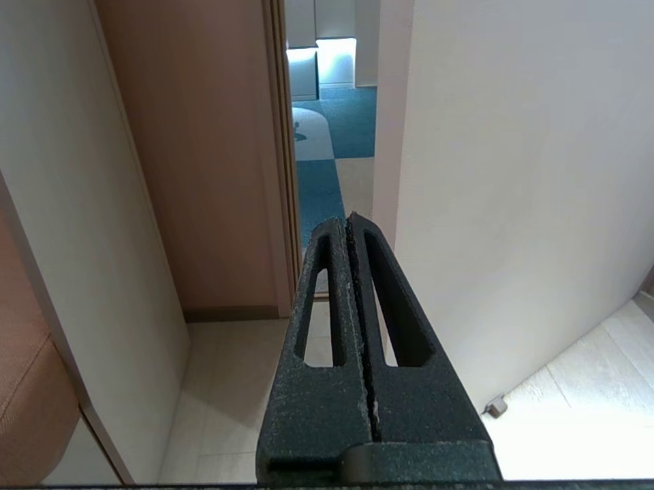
Operator: Please give distance of the spot at pixel (221,295) from the spot at pixel (261,301). (in mm) Just the number.
Robot: 107
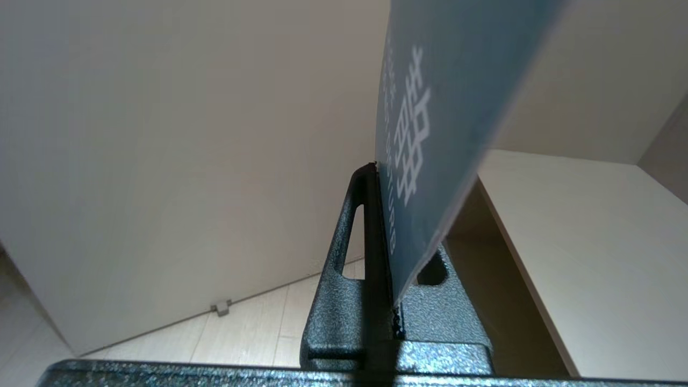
Operator: Please give distance of the spot at pixel (91,21) from the spot at pixel (92,296). (in mm) Just the number.
Robot: 534
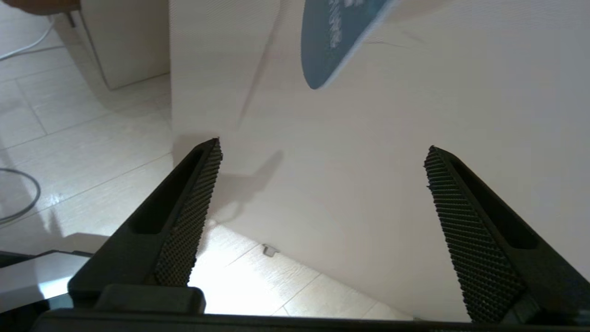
Operator: Please give distance of the spot at pixel (258,159) from the spot at pixel (355,73). (in mm) Just the number.
Robot: 221
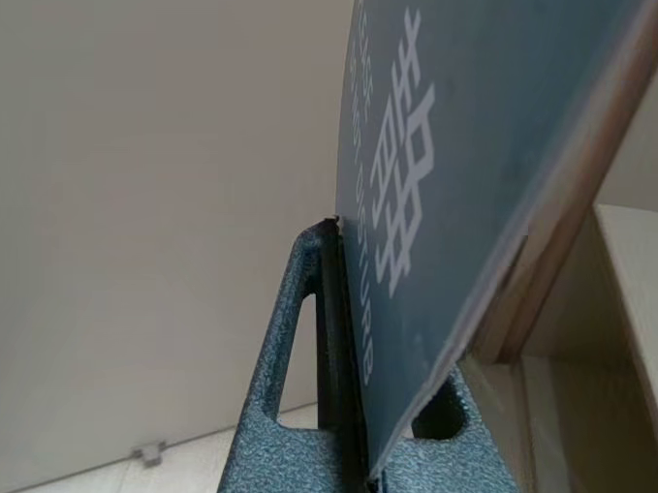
Operator: Please give distance of the spot at pixel (579,329) from the spot at pixel (262,190). (in mm) Just the number.
Robot: 601
